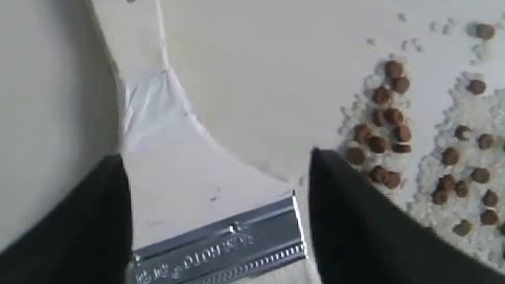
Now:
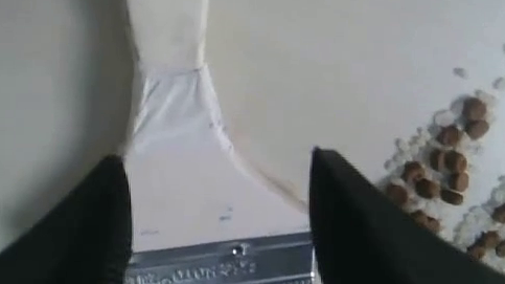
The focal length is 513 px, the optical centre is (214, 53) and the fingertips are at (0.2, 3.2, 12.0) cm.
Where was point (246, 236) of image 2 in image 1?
[237, 212]
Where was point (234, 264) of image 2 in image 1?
[234, 241]
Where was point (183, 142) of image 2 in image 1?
[166, 133]
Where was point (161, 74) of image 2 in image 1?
[138, 79]
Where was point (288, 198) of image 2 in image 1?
[265, 171]
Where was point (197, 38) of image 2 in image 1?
[159, 45]
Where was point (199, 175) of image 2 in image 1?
[186, 162]
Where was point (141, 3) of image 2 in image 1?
[112, 26]
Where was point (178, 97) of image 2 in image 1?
[155, 95]
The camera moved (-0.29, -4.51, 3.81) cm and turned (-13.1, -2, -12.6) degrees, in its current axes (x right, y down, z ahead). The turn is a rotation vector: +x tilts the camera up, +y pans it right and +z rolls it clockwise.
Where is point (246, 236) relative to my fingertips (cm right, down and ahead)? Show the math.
Match in image 1: (237, 212)
Lens distortion: small
Corrected for the turn = (237, 212) rotated by (13.1, 2, 12.6) degrees = (232, 94)
Disparity in y = 94 - 236 = -142 px
Pixels from centre = 94 - 53 = 41 px
Depth = (focal length * move down - pixels from centre * move ahead) / disparity = (513 * (-4.51) - 41 * 3.81) / (-142) = (-2313.63 - 156.21) / (-142) = -2469.84 / (-142) = 17.4 cm
Right of the camera = (x - centre x) * depth / focal length = (246 - 214) * 17.4 / 513 = 1.1 cm
Down from the camera = (y - centre y) * depth / focal length = (236 - 53) * 17.4 / 513 = 6.2 cm
From the fingertips = (right, down, depth) - fingertips = (1.1, 6.2, 17.4) - (0.2, 3.2, 12.0) = (0.9, 3.0, 5.4) cm
Between the fingers? no
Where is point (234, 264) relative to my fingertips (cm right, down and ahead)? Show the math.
Match in image 1: (234, 241)
Lens distortion: small
Corrected for the turn = (234, 241) rotated by (13.1, 2, 12.6) degrees = (223, 119)
Disparity in y = 119 - 264 = -145 px
Pixels from centre = 119 - 53 = 66 px
Depth = (focal length * move down - pixels from centre * move ahead) / disparity = (513 * (-4.51) - 66 * 3.81) / (-145) = (-2313.63 - 251.46) / (-145) = -2565.09 / (-145) = 17.7 cm
Right of the camera = (x - centre x) * depth / focal length = (234 - 214) * 17.7 / 513 = 0.7 cm
Down from the camera = (y - centre y) * depth / focal length = (264 - 53) * 17.7 / 513 = 7.3 cm
From the fingertips = (right, down, depth) - fingertips = (0.7, 7.3, 17.7) - (0.2, 3.2, 12.0) = (0.5, 4.1, 5.7) cm
Between the fingers? no
